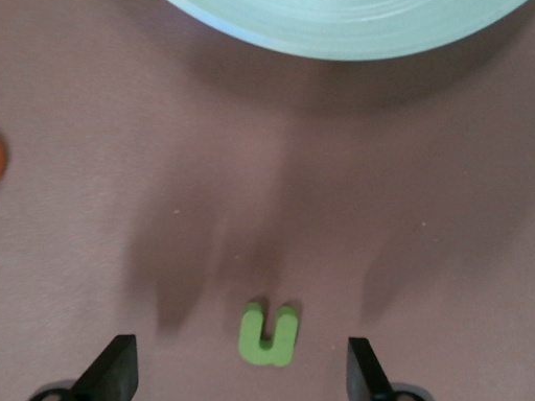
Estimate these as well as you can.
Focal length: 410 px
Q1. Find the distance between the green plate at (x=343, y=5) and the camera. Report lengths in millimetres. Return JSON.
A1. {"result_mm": 144}

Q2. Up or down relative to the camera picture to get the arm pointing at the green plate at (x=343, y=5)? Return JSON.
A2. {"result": "up"}

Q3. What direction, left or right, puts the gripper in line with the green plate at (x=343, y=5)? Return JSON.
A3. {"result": "right"}

